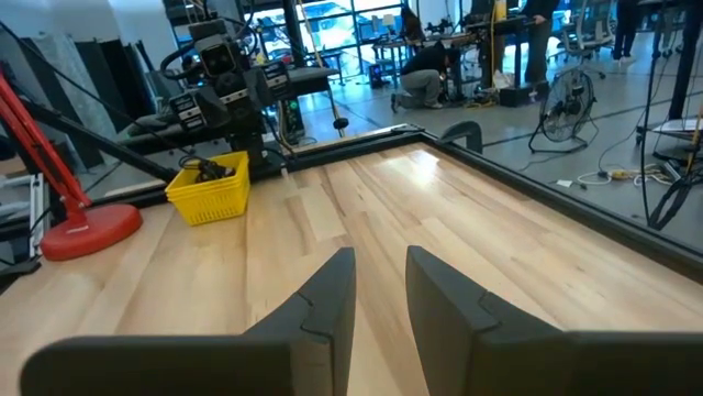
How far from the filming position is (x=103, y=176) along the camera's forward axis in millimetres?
4010

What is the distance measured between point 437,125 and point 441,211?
339.6 cm

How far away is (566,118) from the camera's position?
111.58 inches

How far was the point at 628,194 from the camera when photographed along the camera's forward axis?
6.698ft

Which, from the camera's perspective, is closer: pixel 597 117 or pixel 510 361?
pixel 510 361

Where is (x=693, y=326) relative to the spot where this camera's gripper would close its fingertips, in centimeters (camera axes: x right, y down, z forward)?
(25.2, 7.7, 16.0)

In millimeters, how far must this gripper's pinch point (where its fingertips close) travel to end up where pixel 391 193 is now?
470

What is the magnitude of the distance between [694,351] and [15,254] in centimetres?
80.1

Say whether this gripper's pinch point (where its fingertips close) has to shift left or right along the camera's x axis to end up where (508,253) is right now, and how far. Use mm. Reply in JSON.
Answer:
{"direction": "right", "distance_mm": 162}

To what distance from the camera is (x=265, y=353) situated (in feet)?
0.113

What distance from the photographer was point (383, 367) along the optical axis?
0.279m

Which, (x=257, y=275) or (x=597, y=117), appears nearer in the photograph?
(x=257, y=275)

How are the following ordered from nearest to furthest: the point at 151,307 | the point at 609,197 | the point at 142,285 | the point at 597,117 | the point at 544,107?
the point at 151,307, the point at 142,285, the point at 609,197, the point at 544,107, the point at 597,117

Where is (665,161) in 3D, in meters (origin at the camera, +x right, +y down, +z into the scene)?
(2.005, -0.246, 2.235)

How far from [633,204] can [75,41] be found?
5.737m

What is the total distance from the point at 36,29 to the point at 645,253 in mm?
5619

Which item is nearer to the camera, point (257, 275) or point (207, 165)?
point (257, 275)

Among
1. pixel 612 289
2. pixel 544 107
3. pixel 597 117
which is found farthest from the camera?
pixel 597 117

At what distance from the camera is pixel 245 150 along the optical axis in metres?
0.706

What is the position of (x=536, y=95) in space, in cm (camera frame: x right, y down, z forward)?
(214.3, -119.4, 403.7)

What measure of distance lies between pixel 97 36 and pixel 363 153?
5.177 meters

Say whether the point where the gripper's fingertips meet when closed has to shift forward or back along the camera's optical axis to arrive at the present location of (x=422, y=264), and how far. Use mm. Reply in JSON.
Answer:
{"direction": "back", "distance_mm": 18}

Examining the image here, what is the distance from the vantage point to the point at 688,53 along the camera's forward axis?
8.216 ft

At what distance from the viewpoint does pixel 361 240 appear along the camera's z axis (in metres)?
0.458

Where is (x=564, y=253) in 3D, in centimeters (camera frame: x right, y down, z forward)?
(22.5, 5.6, 36.9)

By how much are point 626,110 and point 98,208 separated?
13.933 ft

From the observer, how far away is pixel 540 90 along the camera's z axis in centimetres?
401.9
